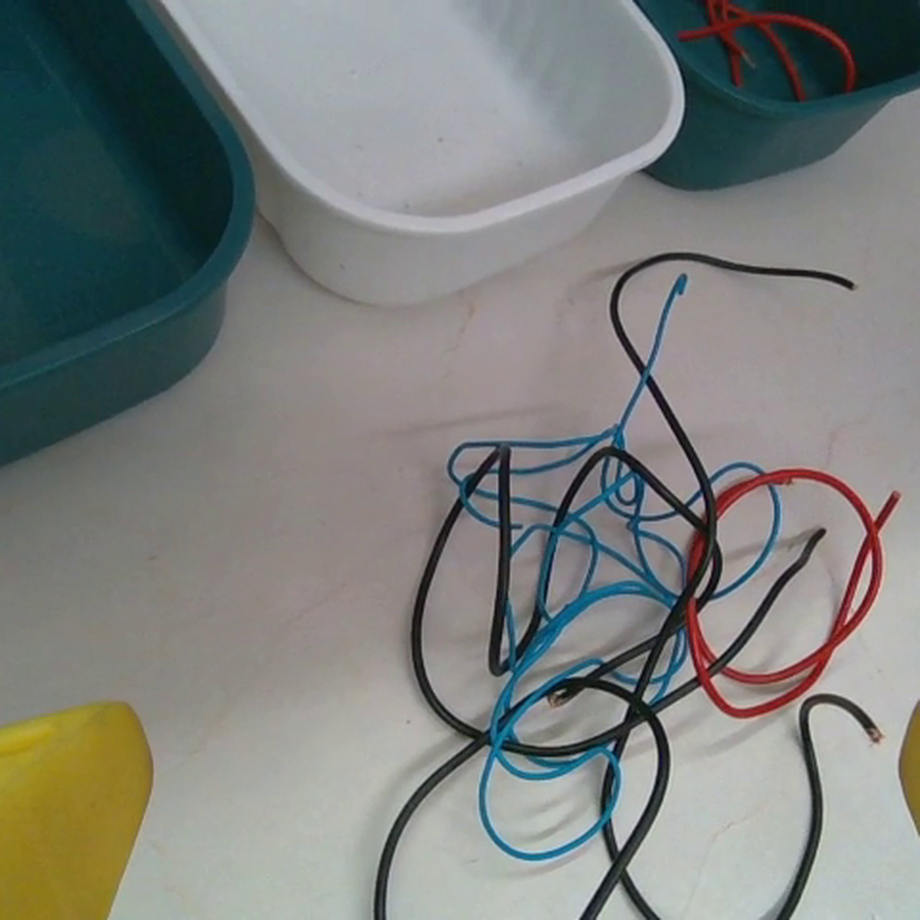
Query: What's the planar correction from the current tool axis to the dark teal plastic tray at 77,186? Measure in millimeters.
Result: Go 154 mm to the left and 45 mm up.
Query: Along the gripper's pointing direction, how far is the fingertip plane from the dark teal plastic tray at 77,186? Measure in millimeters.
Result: 205 mm.
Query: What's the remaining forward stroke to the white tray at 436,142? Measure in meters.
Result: Something like 0.274 m.
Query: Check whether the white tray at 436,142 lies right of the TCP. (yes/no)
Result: No
